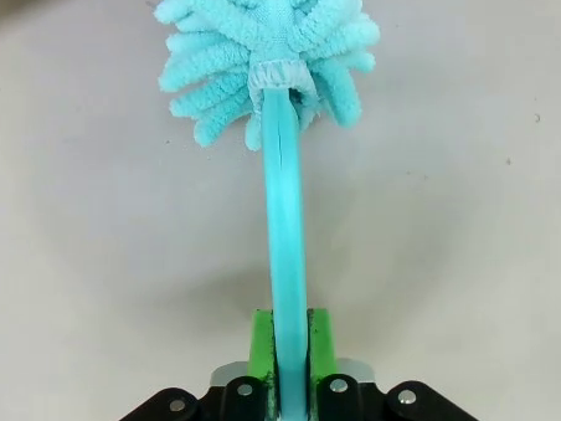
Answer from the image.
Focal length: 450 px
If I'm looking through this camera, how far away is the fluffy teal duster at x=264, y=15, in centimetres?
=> 11.8
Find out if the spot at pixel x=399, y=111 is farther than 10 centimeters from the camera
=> Yes.
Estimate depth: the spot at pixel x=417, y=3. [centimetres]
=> 18.6
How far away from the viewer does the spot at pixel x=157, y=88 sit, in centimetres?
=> 19.2
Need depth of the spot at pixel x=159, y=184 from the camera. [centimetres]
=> 20.1
